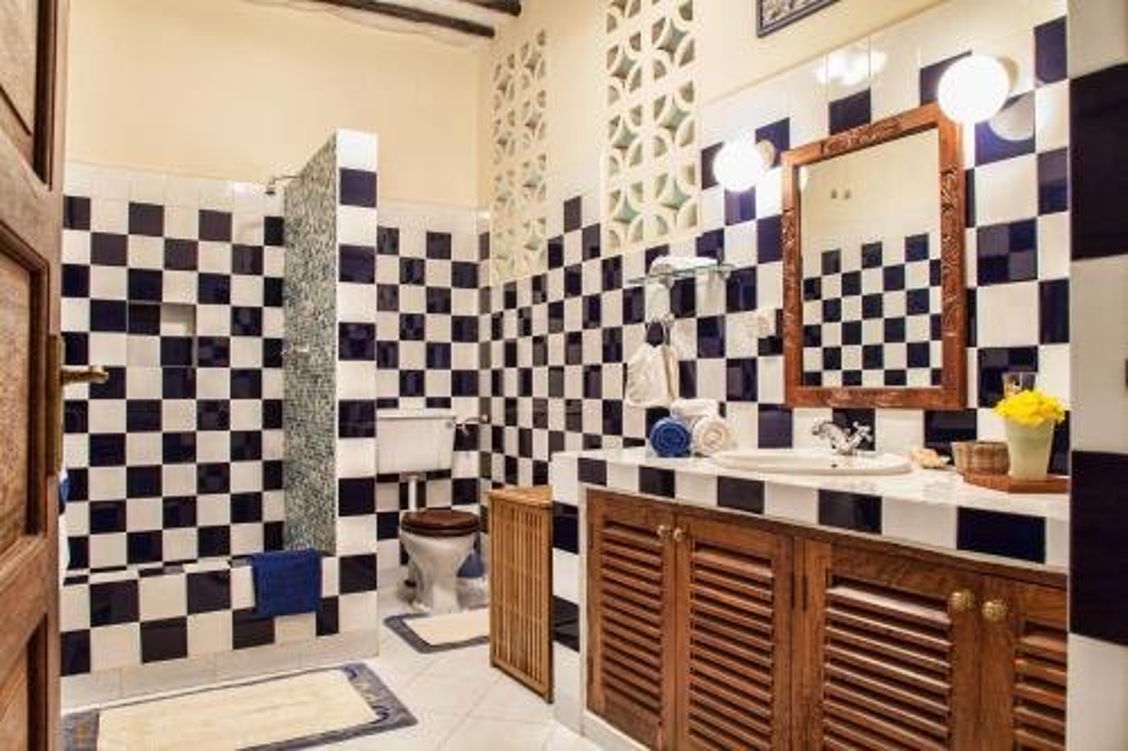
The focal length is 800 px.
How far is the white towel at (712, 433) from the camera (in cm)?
261.1
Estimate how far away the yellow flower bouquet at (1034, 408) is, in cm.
171.5
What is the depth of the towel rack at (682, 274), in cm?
294.3
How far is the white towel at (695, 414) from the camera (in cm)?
273.6
